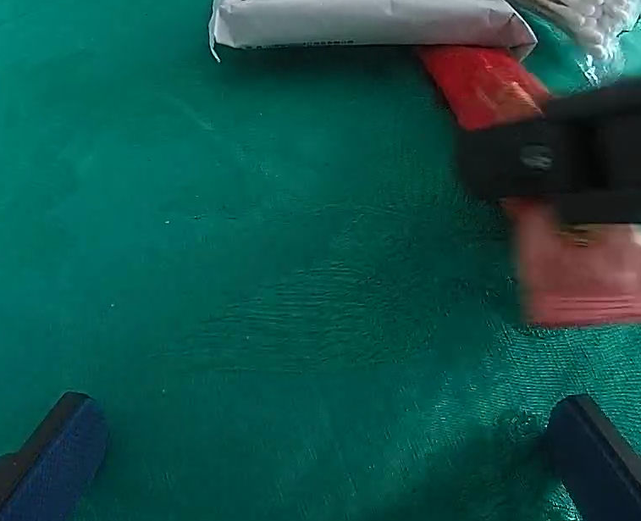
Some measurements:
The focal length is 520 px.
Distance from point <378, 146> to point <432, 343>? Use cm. 7
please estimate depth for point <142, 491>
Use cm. 10
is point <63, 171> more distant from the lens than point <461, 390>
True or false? True.
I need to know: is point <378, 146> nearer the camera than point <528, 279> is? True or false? False.
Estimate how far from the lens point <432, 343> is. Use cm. 12
